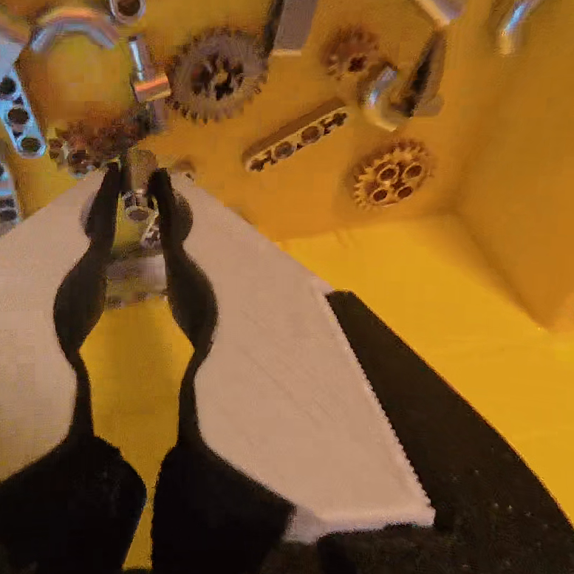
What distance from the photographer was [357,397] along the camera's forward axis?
0.275ft

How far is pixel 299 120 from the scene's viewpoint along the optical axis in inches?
6.41

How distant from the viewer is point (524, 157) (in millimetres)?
184

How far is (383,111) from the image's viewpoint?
163 millimetres

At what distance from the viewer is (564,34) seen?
161 mm

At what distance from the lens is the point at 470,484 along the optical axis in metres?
0.076

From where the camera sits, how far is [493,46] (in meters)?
0.168

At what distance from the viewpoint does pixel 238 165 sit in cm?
16.9

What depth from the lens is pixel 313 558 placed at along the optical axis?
2.54 inches
